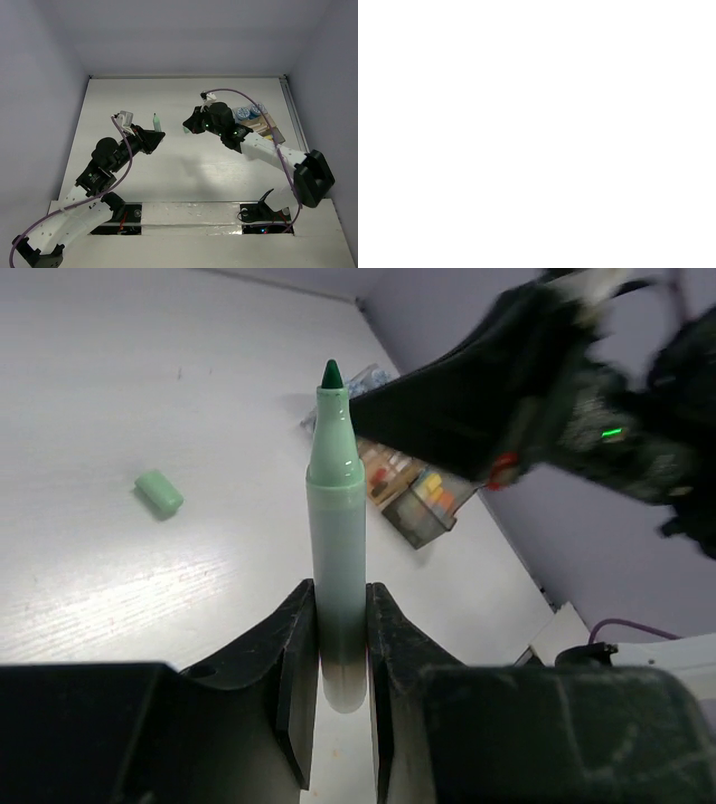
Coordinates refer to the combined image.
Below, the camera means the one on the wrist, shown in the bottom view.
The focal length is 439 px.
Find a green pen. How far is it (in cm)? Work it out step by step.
Location: (336, 491)
Edge pixels: (311, 536), (365, 536)
Apparent size = 365 - 311 = 54 px
Physical size ≈ 1.3 cm
Depth = focal length · physical size / apparent size = 439 · 1.3 / 54 = 10.6 cm
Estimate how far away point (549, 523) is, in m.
0.78
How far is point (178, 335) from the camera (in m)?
0.52
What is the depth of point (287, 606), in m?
0.11
